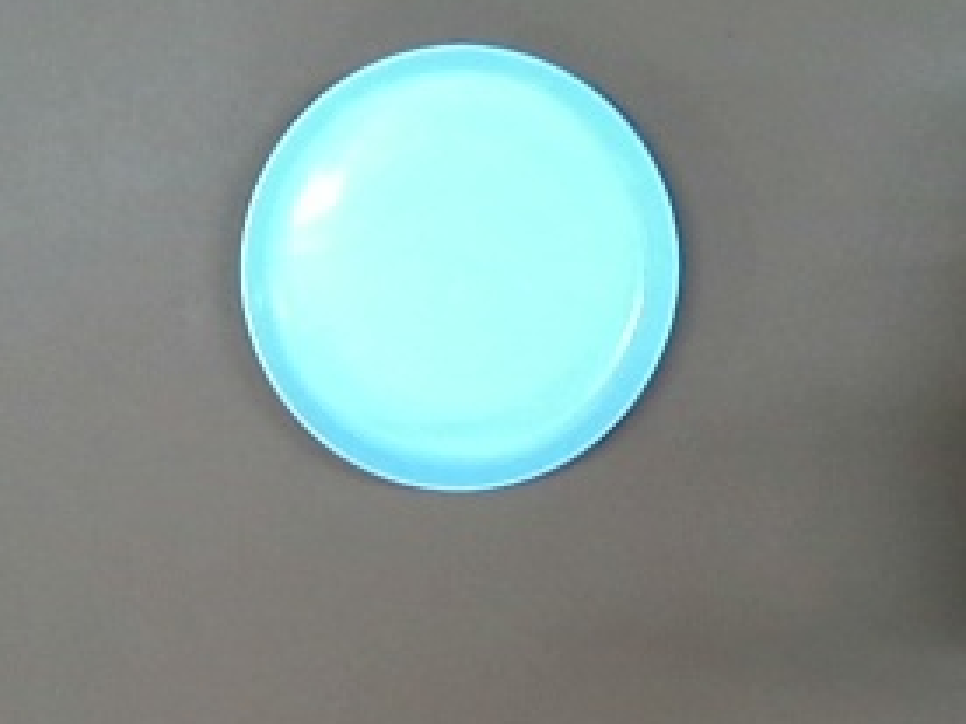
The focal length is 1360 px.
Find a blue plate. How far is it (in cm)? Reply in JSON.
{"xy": [460, 264], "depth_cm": 58.6}
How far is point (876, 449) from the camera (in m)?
0.60
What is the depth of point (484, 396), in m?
0.60
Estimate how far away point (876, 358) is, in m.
0.60
